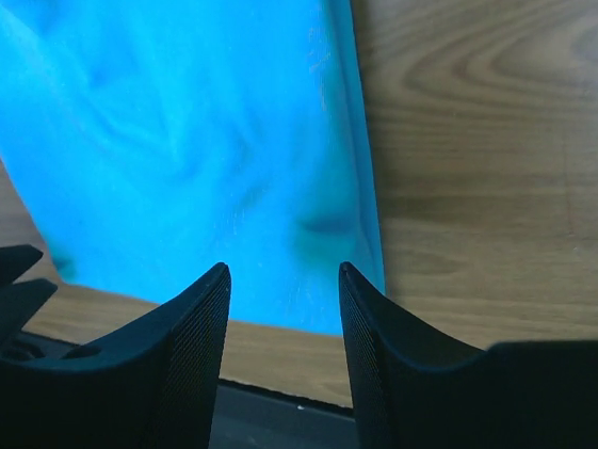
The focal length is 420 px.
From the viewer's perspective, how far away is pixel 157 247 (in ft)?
0.738

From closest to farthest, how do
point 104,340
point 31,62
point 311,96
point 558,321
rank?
point 104,340, point 311,96, point 558,321, point 31,62

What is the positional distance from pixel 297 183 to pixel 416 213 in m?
0.047

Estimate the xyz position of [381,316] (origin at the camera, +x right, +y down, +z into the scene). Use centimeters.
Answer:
(1.8, 2.0, 9.4)

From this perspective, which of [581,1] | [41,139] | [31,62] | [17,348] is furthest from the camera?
[17,348]

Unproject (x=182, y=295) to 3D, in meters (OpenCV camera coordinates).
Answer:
(-0.031, 0.019, 0.112)

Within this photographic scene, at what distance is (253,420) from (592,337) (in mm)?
235

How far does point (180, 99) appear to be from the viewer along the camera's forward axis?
164 millimetres

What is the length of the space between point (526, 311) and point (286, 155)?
11.2cm

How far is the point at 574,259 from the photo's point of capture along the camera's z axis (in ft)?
0.471

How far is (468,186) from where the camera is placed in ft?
0.476

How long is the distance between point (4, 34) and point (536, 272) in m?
0.245

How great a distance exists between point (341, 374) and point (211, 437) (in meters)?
0.190

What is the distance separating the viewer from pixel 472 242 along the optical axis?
0.513 ft

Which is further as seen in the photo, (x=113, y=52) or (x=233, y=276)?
(x=233, y=276)

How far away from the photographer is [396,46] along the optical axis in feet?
0.424

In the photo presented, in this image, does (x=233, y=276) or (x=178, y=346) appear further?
(x=233, y=276)

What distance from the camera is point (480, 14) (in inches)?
4.54

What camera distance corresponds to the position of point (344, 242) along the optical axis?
16.7cm

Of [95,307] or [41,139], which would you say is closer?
[41,139]

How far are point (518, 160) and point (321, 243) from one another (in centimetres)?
7.9

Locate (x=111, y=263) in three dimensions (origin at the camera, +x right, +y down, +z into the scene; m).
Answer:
(-0.112, 0.024, 0.250)

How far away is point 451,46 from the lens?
12.3 centimetres
